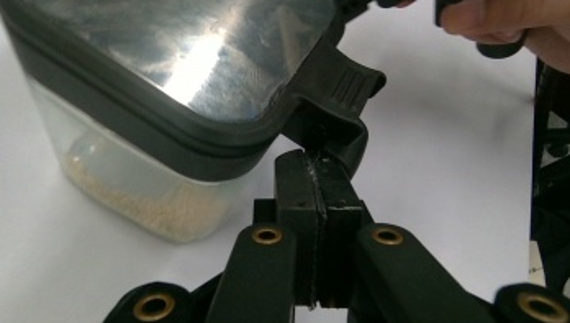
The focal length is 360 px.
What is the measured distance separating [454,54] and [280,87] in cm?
24.3

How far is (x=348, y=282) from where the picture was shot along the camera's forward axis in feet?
0.273

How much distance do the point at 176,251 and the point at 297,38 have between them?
0.097m

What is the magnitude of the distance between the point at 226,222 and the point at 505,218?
0.175m

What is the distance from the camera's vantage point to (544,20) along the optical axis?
146 mm

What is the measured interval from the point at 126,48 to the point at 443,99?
0.755ft

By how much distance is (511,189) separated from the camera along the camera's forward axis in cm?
23.8

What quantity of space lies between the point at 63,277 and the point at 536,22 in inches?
8.14

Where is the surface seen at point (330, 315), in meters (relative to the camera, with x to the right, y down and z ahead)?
(0.020, 0.068, 0.156)

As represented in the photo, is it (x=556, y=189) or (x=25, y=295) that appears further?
(x=556, y=189)

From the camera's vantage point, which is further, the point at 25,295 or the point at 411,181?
the point at 411,181

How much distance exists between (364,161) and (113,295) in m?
0.142

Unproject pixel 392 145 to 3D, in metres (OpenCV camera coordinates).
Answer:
(0.064, -0.010, 0.218)

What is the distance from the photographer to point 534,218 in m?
0.343

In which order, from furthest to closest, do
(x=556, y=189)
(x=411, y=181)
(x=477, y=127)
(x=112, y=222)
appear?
(x=556, y=189)
(x=477, y=127)
(x=411, y=181)
(x=112, y=222)

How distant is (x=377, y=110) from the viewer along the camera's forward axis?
8.95 inches

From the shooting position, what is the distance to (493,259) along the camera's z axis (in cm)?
20.5

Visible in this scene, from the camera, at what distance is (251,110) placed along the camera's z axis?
0.085m

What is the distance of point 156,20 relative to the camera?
85 mm

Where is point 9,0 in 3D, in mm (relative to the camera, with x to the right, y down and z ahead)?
(-58, -34, 73)

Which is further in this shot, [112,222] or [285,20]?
[112,222]

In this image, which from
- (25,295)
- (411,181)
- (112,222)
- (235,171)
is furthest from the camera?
(411,181)

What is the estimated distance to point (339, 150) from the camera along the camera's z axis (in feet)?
0.339
